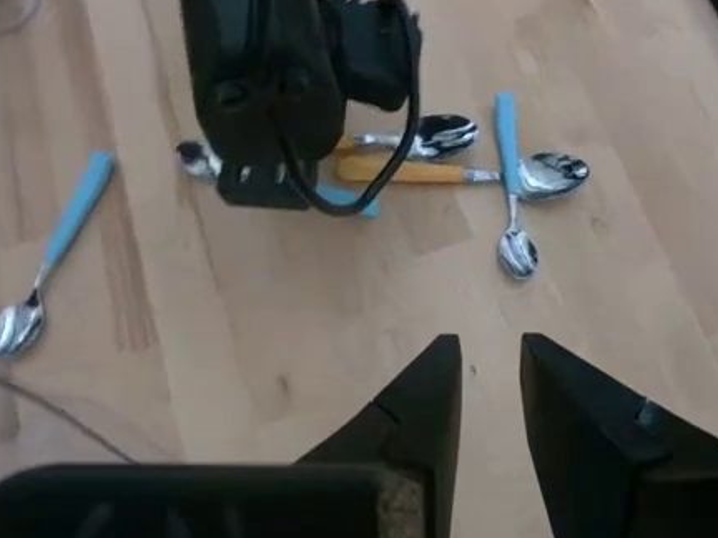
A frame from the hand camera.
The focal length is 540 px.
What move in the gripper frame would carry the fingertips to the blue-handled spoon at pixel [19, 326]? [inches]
left by 11.3, down by 4.2 and forward by 8.6
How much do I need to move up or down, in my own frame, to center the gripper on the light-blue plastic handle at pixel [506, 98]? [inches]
up by 1.1
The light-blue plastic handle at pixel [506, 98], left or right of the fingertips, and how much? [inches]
right by 1.8
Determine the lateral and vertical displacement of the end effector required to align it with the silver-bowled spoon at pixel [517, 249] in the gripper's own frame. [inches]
right by 1.9 and down by 2.9
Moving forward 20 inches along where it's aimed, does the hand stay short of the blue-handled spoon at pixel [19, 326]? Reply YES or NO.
NO
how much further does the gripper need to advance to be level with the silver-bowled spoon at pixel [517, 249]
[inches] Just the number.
11.0
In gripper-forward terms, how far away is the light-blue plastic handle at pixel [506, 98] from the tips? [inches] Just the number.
14.2
